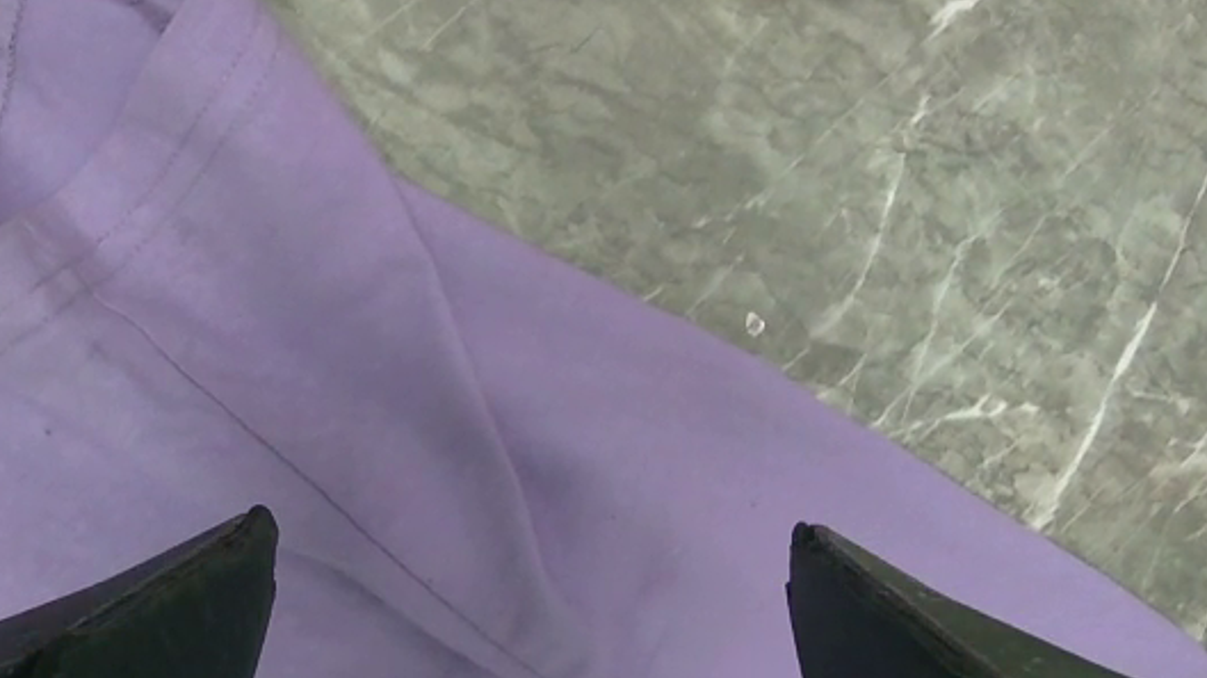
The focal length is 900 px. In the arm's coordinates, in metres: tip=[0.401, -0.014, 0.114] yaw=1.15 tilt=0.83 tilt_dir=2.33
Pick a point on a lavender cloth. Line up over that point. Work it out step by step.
Lavender cloth: pixel (149, 302)
Spot straight below the gripper: (403, 453)
Offset right in the picture: about -0.061 m
Offset up in the picture: about 0.039 m
Picture right, in the arm's axes = (cos(yaw), sin(yaw)) = (cos(1.15), sin(1.15)) = (0.408, 0.913)
Picture up, in the arm's axes = (-sin(yaw), cos(yaw)) = (-0.913, 0.408)
Move = offset right * picture right + offset up * picture up = -0.061 * (0.408, 0.913) + 0.039 * (-0.913, 0.408) = (-0.060, -0.040) m
New position = tip + move = (0.401, -0.014) + (-0.060, -0.040) = (0.341, -0.054) m
Distance to move = sqrt((-0.060)^2 + (-0.040)^2) = 0.072 m
Lined up to begin with (within 0.02 m)? 0.072 >= 0.02, so no
